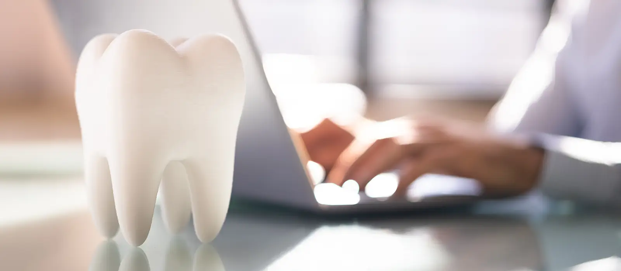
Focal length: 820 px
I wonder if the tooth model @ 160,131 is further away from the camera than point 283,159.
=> no
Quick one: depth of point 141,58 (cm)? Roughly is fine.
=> 40
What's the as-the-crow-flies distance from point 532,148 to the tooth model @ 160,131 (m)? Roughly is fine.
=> 0.30
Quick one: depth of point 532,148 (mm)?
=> 597
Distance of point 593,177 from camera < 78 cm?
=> yes
